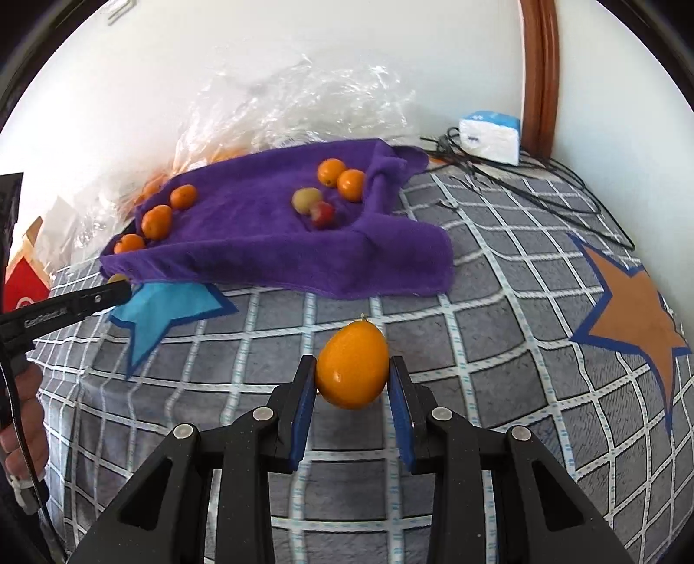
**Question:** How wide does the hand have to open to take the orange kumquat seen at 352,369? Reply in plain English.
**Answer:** The physical width of the orange kumquat seen at 352,369 comes out to 3.0 centimetres.

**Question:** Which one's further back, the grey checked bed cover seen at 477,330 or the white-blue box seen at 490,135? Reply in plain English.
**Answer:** Of the grey checked bed cover seen at 477,330 and the white-blue box seen at 490,135, the more remote from the camera is the white-blue box.

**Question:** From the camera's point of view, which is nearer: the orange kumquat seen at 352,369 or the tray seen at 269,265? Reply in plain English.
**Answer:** Of the orange kumquat seen at 352,369 and the tray seen at 269,265, the lower depth value goes to the orange kumquat.

